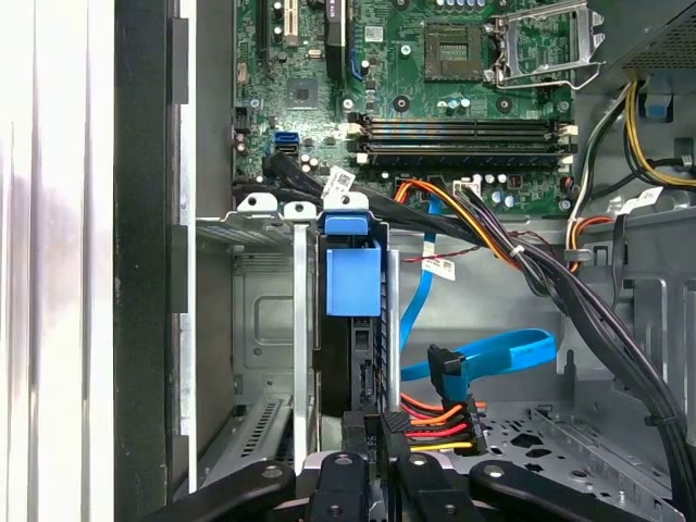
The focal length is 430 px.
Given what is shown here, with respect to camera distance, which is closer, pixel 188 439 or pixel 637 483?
pixel 188 439

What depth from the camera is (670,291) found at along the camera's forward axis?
21.8 centimetres

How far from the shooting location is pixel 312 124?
12.27 inches

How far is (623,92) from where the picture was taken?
30.3 cm

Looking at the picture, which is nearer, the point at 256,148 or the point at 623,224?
the point at 623,224

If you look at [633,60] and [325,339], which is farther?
[633,60]

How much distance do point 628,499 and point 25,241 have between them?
419 millimetres

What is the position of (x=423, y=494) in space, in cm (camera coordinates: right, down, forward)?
(1.8, 5.1, 9.6)

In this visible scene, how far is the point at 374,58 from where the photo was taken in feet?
1.02

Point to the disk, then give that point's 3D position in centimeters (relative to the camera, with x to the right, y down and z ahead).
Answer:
(353, 315), at (0.3, 2.0, 17.0)

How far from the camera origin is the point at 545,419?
0.29 m

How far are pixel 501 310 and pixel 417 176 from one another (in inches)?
4.78

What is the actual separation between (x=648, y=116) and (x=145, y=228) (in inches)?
14.16

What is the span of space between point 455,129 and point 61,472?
0.39m

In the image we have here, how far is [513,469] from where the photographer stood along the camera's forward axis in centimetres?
10.9

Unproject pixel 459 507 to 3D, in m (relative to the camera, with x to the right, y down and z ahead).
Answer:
(0.024, 0.050, 0.089)

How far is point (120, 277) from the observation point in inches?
5.92

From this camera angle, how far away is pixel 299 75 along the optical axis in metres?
0.31
